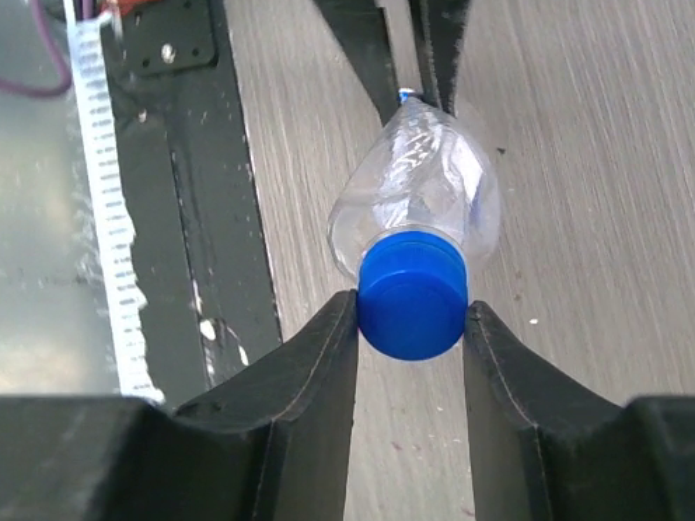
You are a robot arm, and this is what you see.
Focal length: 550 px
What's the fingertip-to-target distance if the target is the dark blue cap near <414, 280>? I'd put it at 14 millimeters.
